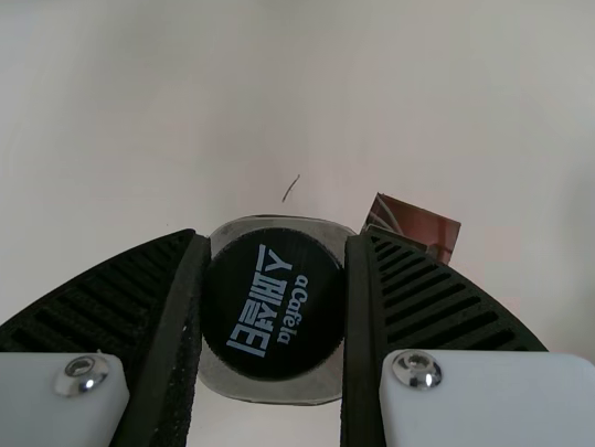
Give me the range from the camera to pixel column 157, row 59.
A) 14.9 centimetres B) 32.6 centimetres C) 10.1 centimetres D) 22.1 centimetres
B
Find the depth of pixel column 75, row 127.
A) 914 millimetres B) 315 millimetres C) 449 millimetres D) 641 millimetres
B
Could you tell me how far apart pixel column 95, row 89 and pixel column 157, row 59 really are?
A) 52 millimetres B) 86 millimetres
A
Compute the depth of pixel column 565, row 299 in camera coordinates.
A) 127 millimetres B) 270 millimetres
B
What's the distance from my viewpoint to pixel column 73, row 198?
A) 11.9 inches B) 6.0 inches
A
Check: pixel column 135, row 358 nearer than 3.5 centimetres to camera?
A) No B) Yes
A
